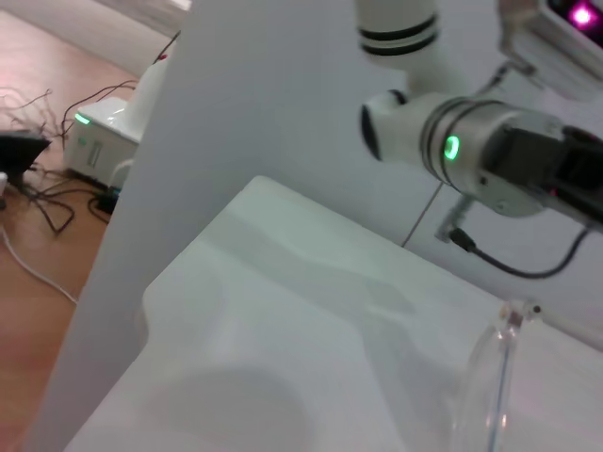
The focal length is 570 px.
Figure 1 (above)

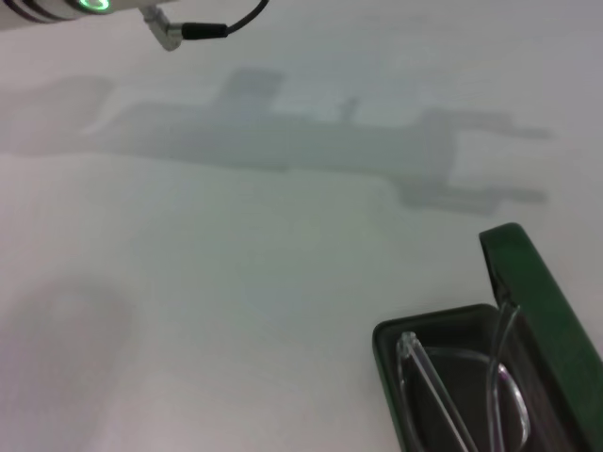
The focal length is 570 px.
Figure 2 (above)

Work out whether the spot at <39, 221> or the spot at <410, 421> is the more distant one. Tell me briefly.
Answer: The spot at <39, 221> sits farther back.
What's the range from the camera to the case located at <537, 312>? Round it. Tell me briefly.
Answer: Depth: 0.22 m.
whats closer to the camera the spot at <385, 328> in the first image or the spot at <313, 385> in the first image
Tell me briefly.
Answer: It looks like the spot at <313, 385> in the first image is nearer.
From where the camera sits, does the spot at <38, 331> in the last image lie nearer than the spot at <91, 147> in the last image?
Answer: Yes
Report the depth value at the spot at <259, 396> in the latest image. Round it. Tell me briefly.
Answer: Roughly 0.28 m.
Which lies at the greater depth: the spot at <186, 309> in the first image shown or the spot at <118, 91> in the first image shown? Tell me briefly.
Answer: The spot at <118, 91> in the first image shown.
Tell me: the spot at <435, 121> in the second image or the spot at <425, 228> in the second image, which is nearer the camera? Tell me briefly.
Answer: The spot at <425, 228> in the second image is in front.
